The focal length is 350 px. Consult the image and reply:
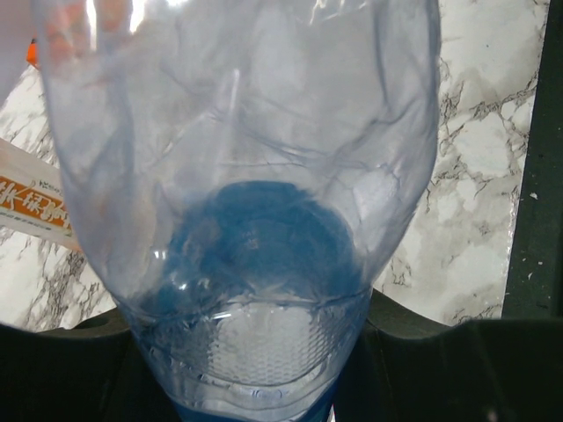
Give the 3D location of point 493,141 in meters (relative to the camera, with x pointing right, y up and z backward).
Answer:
(0.169, 0.060, -0.274)

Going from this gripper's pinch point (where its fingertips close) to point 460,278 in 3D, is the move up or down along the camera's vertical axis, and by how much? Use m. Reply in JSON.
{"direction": "down", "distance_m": 0.027}

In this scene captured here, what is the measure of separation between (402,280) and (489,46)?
226mm

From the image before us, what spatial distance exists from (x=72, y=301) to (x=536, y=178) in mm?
438

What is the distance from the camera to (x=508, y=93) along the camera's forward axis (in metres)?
0.28

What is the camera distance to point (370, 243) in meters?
0.27

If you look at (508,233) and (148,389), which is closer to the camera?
(148,389)

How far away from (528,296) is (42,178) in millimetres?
373

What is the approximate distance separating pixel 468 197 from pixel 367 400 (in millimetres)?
238

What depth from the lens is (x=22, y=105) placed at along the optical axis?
0.52 m

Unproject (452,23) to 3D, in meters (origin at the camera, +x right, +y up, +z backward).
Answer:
(0.161, 0.183, -0.325)

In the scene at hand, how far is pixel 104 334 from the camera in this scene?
62 mm

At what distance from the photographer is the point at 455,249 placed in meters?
0.26

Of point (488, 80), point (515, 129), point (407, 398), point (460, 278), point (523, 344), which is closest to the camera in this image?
point (523, 344)

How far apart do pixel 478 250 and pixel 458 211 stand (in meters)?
0.03

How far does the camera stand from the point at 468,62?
1.003 ft

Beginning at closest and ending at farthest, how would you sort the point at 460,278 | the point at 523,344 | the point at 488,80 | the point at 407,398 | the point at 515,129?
the point at 523,344 → the point at 407,398 → the point at 460,278 → the point at 515,129 → the point at 488,80

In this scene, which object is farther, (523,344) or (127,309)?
(127,309)

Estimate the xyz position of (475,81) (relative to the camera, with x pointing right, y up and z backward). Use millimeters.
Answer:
(167, 117, -298)

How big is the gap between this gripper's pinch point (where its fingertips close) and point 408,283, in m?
0.15

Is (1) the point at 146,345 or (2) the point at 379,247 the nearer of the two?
(1) the point at 146,345

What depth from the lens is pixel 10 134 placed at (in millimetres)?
502

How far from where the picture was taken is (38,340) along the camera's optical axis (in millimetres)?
42

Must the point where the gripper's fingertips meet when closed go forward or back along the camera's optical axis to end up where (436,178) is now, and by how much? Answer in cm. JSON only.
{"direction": "forward", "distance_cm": 12.9}

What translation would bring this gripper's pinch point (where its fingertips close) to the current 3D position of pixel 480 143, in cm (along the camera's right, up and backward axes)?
(16.6, 7.7, -12.8)

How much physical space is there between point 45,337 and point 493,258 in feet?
0.89

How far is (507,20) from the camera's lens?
308 mm
